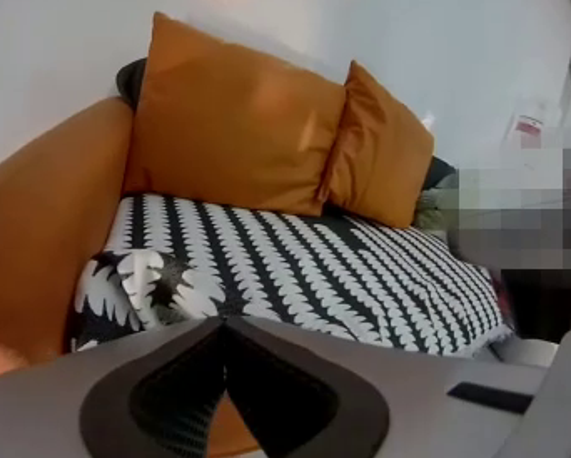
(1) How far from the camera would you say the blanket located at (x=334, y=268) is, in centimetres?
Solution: 49 centimetres.
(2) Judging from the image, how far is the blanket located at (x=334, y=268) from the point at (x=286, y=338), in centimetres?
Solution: 42 centimetres.
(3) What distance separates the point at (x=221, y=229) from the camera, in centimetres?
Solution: 47 centimetres.
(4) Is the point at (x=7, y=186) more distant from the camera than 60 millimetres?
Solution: Yes.
